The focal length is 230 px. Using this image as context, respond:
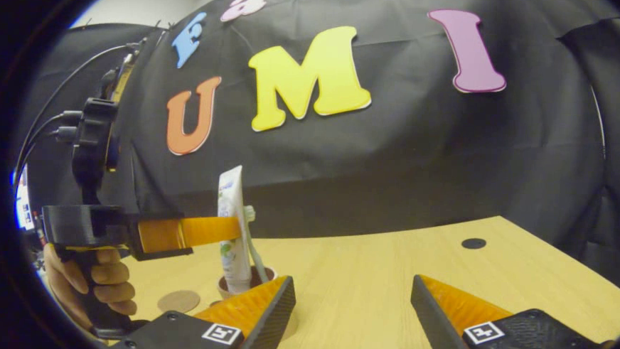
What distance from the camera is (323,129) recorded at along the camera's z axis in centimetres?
56.7

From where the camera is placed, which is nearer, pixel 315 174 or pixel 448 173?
pixel 448 173

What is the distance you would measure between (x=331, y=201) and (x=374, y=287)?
0.950 ft

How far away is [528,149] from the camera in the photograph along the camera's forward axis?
0.350 metres

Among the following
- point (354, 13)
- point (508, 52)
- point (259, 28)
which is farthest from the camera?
point (259, 28)

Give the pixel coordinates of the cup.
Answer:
(247, 286)

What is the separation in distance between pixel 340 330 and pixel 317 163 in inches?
16.89

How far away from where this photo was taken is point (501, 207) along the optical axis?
16.00 inches

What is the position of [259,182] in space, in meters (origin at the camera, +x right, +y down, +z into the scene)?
(-0.144, 0.024, 0.630)

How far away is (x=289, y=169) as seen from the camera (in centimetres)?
59.8

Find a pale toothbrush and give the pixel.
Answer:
(254, 254)

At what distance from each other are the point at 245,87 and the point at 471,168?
70.4cm

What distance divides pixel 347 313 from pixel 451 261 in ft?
0.686

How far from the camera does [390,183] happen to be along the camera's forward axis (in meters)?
0.509

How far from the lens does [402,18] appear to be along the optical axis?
1.540 ft

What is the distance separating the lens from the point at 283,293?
0.121m

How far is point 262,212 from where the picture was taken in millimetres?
637

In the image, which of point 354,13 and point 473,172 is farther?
point 354,13

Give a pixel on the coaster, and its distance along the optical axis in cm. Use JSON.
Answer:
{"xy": [178, 301], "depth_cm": 32.5}

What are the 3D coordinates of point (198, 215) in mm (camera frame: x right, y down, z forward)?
(-407, 156, 735)
